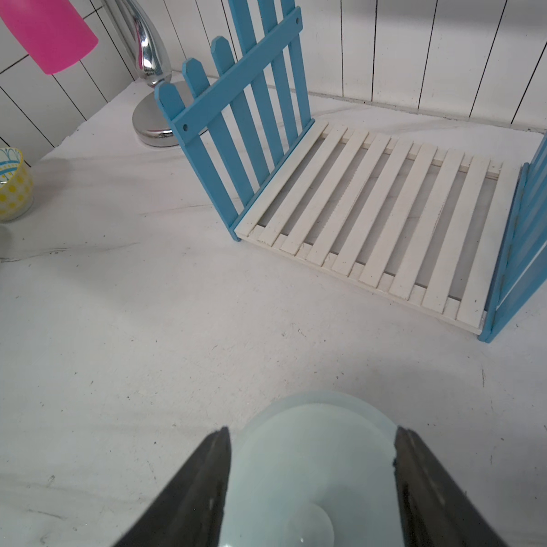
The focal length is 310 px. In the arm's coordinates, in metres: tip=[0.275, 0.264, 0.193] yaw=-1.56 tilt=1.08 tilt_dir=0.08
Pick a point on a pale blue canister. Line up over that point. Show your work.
Pale blue canister: at (313, 454)
Where the gripper would land: (328, 467)
Error right in the image ~ -0.007 m
Error up in the image ~ 0.005 m
Image right, in the arm's axes = (cos(yaw), sin(yaw)) = (cos(-1.56), sin(-1.56)) = (0.011, -1.000)
Image up, in the arm's axes = (-sin(yaw), cos(yaw)) = (1.000, 0.011)
Move = error right * image right + error up * image up = -0.007 * (0.011, -1.000) + 0.005 * (1.000, 0.011) = (0.005, 0.007) m
New position = tip + move = (0.275, 0.264) + (0.005, 0.007) = (0.280, 0.271) m
Distance to move = sqrt(0.005**2 + 0.007**2) = 0.009 m
Lined up before moving (within 0.02 m)? 0.009 < 0.02, so yes
